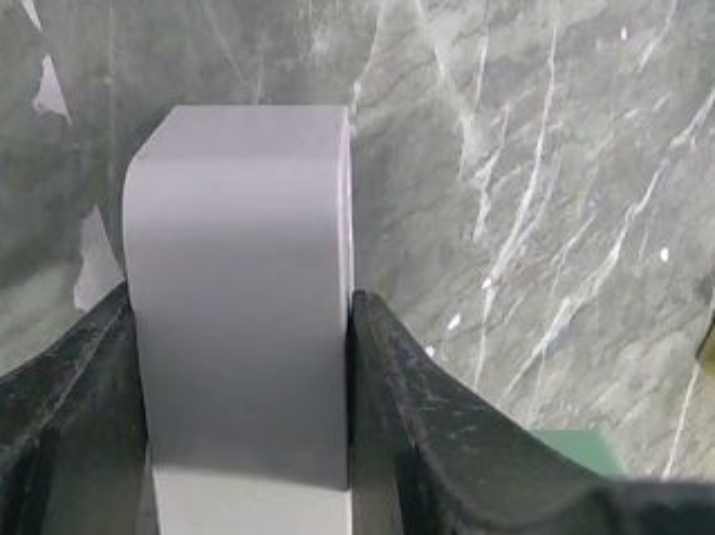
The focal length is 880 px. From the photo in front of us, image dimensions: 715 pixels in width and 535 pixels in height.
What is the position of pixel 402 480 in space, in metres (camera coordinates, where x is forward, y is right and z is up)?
(0.083, 0.004, -0.019)

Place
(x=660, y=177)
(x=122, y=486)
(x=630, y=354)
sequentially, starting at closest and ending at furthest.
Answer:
(x=122, y=486) → (x=660, y=177) → (x=630, y=354)

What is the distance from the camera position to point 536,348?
25.1 centimetres

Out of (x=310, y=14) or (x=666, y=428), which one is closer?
(x=310, y=14)

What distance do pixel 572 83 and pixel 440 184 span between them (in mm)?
47

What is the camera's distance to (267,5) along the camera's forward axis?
0.545 ft

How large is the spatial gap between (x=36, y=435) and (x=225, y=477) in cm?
6.0

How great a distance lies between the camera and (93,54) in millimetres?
149

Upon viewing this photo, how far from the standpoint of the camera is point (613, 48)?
0.752ft

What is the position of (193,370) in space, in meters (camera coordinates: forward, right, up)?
(0.131, -0.025, -0.015)

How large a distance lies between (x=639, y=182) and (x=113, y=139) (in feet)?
0.52

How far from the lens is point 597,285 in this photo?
25.7cm

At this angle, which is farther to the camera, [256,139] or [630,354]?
[630,354]

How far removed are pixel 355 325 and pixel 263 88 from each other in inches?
2.41

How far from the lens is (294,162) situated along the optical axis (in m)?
0.12

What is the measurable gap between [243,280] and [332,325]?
0.01 metres

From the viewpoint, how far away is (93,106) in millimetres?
152

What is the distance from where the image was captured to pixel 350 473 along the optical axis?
14.0cm

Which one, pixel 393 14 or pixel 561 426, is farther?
pixel 561 426

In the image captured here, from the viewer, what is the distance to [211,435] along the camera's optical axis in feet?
0.45

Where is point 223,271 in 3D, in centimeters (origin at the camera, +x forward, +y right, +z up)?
(12.4, -1.9, -0.1)

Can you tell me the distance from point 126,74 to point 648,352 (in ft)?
0.65

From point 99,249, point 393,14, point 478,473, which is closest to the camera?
point 478,473
